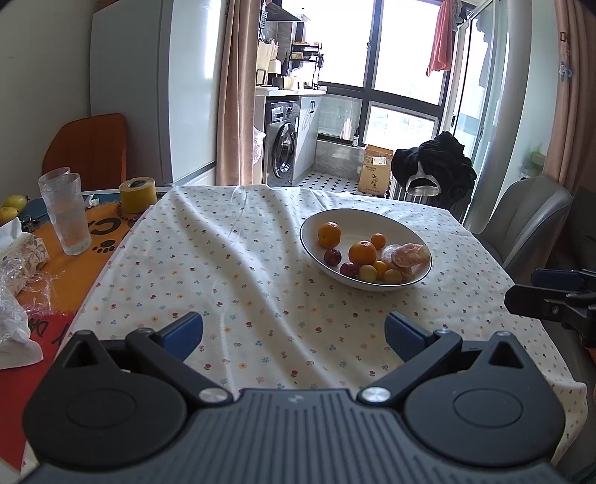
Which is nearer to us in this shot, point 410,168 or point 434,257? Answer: Point 434,257.
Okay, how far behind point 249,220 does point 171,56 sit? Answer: 9.5 inches.
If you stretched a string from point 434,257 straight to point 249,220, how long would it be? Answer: 13.7 inches.
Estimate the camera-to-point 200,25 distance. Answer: 31.1 inches.
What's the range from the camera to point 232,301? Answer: 13.2 inches.
